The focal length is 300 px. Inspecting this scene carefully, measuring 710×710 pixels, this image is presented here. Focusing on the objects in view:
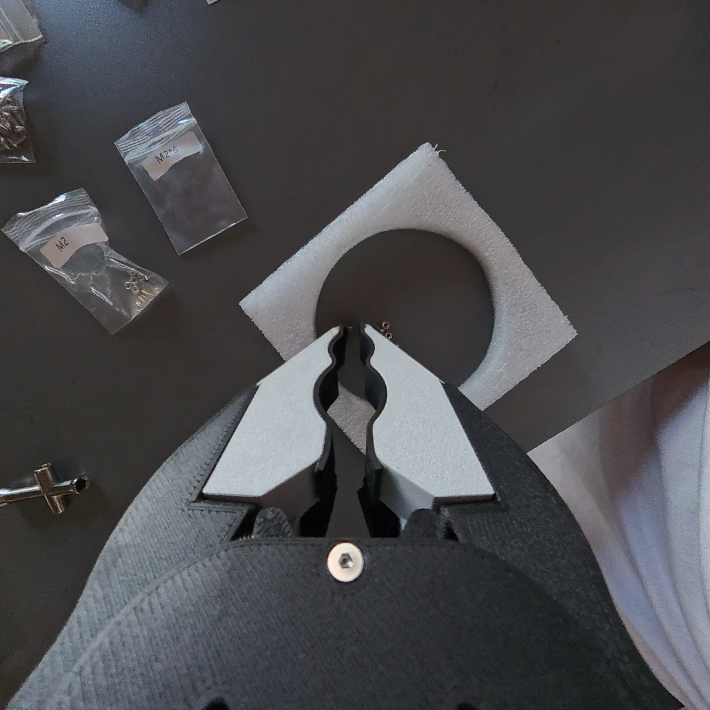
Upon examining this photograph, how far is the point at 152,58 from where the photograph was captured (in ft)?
0.48

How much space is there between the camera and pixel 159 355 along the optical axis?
0.16 metres

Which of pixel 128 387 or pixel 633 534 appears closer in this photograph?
pixel 128 387

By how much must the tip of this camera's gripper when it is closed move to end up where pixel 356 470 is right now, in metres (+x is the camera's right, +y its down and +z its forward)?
(0.001, 0.077, 0.008)

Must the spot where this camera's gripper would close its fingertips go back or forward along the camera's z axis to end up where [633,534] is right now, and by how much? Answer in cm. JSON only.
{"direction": "forward", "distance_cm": 3.4}

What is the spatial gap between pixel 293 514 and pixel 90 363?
0.506 feet

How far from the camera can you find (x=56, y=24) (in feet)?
0.48

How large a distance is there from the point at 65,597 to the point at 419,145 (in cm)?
30.8

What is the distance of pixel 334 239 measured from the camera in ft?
0.46

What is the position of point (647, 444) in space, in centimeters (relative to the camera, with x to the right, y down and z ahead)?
(17.6, 5.4, 18.0)

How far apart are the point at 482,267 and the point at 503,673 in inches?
5.91

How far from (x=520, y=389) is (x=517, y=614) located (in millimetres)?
132

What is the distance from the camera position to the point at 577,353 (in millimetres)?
157

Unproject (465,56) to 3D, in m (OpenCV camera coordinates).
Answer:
(0.054, -0.147, 0.147)

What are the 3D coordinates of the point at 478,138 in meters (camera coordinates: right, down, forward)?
(0.062, -0.108, 0.149)

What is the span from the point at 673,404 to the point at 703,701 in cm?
16.0

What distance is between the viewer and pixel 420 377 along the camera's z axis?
0.323 ft

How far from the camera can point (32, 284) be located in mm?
154

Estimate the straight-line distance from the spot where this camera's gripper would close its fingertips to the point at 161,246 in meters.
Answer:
0.11

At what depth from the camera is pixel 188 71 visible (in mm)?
147

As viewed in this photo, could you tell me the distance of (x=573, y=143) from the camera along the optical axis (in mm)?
149

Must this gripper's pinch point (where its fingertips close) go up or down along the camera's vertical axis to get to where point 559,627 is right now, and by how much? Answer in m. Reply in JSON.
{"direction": "down", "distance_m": 0.054}

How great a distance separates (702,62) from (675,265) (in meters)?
0.10

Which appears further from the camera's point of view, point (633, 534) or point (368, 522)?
point (633, 534)
